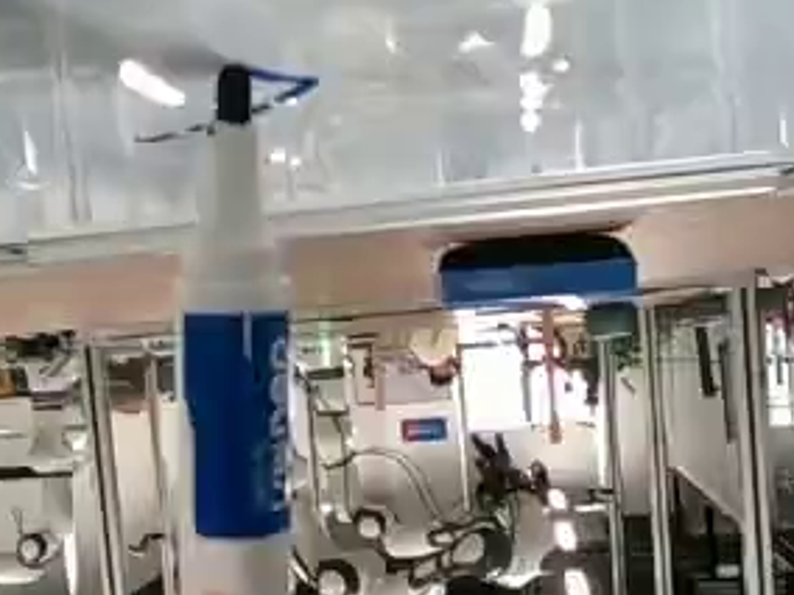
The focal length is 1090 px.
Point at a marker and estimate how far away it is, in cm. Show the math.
Position in the image: (236, 300)
Edges: (180, 565), (286, 565)
Apparent span = 286 - 180 = 106 px
Real span ≈ 1.3 cm
Distance = focal length · real span / apparent span = 1090 · 1.3 / 106 = 13.4 cm
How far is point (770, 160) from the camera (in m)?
0.260
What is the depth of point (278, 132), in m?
0.183
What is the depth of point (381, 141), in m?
0.201
